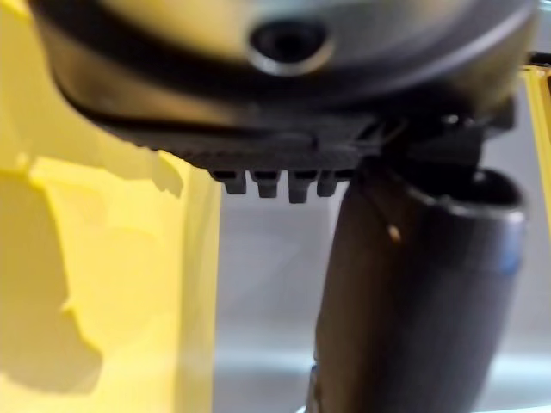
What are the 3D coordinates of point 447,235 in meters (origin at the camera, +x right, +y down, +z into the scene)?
(0.024, 0.002, 0.039)

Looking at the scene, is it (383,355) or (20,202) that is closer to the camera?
(383,355)

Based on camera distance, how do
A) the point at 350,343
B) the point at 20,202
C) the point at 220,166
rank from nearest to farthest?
the point at 350,343 < the point at 220,166 < the point at 20,202

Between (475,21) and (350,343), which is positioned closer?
(475,21)

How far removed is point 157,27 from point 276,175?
6.8 cm

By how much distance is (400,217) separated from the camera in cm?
4.5

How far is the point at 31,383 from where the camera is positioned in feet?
0.388

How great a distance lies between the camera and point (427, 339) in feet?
0.153

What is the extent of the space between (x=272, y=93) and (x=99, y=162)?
174 millimetres

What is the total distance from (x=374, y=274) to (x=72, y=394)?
18.7 cm

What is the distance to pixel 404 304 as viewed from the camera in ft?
0.151

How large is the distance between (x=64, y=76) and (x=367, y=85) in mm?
55

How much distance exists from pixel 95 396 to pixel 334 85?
0.217 m

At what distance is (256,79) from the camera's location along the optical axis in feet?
0.152

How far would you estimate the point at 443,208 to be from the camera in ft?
0.130

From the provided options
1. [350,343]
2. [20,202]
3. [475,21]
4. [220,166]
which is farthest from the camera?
[20,202]

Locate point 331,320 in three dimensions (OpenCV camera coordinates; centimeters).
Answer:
(1.2, 2.7, 6.9)

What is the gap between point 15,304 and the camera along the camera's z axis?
0.115 metres

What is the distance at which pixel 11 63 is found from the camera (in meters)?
0.110

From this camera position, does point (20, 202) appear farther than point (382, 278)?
Yes

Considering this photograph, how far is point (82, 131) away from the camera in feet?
0.508

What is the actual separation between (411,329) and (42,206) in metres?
0.172

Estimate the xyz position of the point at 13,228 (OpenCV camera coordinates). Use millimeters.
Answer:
(-124, 4, 115)
